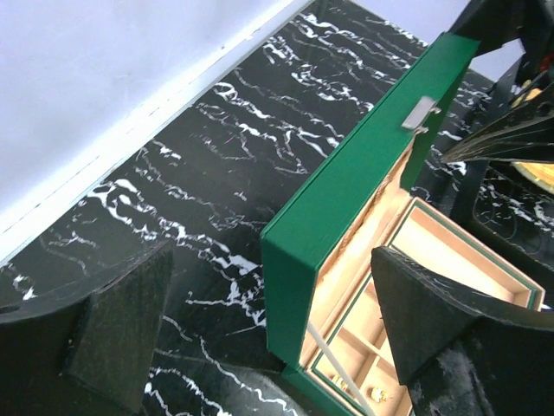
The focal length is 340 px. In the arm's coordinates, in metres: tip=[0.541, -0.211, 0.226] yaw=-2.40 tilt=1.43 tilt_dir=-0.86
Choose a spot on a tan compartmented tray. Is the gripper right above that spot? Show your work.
Tan compartmented tray: at (396, 220)
Where the gripper would land: (273, 254)
Offset right in the image ≈ 0.158 m
Offset up in the image ≈ 0.119 m
Image right, in the arm's axes = (cos(yaw), sin(yaw)) = (cos(-2.40), sin(-2.40)) = (-0.737, -0.675)
Image up, in the arm's axes = (-sin(yaw), cos(yaw)) = (0.675, -0.737)
Move = offset right × image right + offset up × image up = 0.158 × (-0.737, -0.675) + 0.119 × (0.675, -0.737) = (-0.036, -0.194) m
Target = tip + move = (0.541, -0.211) + (-0.036, -0.194) = (0.505, -0.405) m
Length of the move = √((-0.036)² + (-0.194)²) = 0.197 m
Lined up (within 0.02 m)? 0.197 ≥ 0.02, so no
